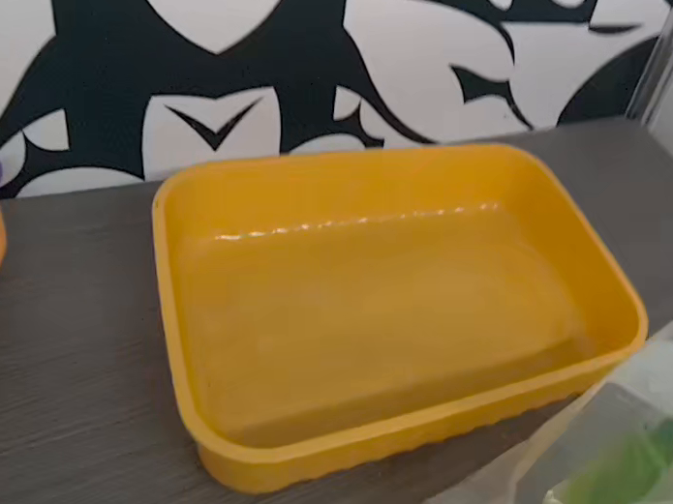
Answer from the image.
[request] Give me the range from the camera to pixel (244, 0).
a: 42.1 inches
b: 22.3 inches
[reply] b
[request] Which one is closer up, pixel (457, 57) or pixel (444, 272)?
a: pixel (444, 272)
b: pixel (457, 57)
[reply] a
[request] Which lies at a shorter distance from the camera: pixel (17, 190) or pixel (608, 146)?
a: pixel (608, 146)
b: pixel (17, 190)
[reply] b
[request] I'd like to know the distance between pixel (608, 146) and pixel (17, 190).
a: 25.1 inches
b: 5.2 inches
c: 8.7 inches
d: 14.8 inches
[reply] a
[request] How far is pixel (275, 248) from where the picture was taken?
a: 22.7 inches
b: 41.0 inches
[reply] a
